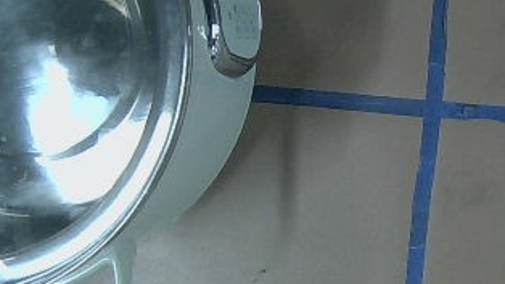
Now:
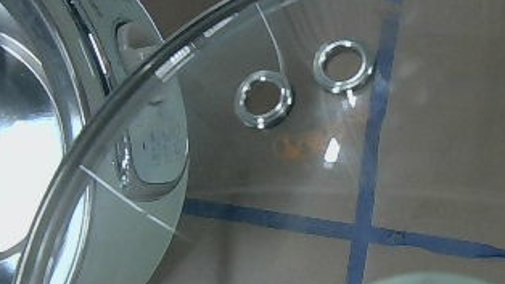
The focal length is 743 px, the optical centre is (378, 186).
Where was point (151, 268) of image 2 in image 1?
[228, 153]
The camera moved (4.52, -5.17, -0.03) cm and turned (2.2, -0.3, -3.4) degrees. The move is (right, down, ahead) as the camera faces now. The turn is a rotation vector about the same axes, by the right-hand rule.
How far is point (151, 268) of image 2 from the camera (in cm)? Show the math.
Same point in image 1: (228, 153)
Lens distortion: small
With the camera's turn undone = (228, 153) rotated by (-2.2, 0.3, 3.4) degrees = (234, 173)
Shift in y = 173 − 268 = -95 px
Pixels from centre = 173 − 186 = -13 px
Depth = (focal length × move down − pixels from centre × move ahead) / shift = (743 × (-5.17) − (-13) × (-0.03)) / (-95) = (-3841.31 − 0.39) / (-95) = -3841.7 / (-95) = 40.4 cm
